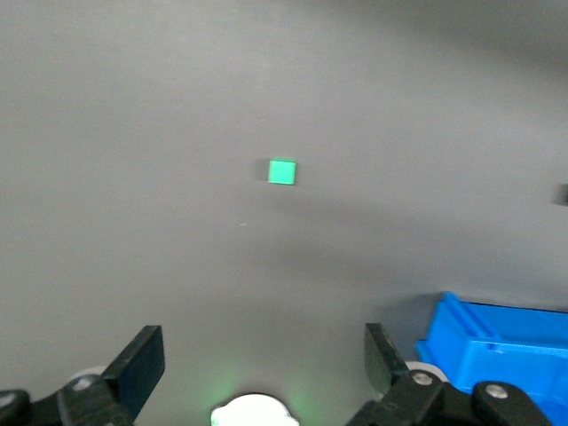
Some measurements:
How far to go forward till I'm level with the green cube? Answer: 0.393 metres
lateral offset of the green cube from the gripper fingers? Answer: Right by 0.003 metres
